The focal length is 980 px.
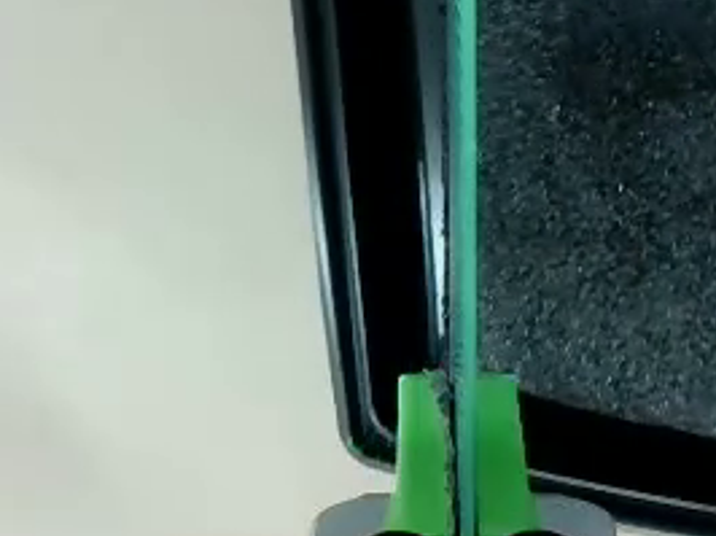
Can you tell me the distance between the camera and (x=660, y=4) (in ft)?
0.595

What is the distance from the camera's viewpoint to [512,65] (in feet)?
0.666

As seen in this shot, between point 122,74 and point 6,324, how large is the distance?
0.453ft

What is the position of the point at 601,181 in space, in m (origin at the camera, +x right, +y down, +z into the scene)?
(0.052, -0.018, 0.203)

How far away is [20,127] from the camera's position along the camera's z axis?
0.321m

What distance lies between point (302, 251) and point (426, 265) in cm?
4.9

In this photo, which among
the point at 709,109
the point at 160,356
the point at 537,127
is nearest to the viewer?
the point at 709,109

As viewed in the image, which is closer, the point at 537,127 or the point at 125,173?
the point at 537,127

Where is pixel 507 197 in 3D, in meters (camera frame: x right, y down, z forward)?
(0.034, -0.016, 0.216)

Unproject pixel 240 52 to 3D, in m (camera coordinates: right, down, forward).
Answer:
(-0.032, -0.058, 0.258)

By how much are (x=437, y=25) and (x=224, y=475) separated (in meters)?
0.188

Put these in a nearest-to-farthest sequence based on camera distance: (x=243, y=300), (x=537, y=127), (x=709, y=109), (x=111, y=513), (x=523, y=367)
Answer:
(x=709, y=109) < (x=537, y=127) < (x=523, y=367) < (x=243, y=300) < (x=111, y=513)

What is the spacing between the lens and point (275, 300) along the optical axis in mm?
286

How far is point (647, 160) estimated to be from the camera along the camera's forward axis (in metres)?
0.196

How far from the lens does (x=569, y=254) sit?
0.213 meters

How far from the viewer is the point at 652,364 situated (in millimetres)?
214

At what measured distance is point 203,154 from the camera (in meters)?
0.279

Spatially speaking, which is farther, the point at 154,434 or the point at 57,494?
the point at 57,494

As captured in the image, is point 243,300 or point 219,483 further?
point 219,483

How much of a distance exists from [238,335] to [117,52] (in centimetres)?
9.4

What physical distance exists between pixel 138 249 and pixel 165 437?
7.5 cm

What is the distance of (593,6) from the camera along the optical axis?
0.619 ft

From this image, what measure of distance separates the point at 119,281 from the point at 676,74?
0.205 meters
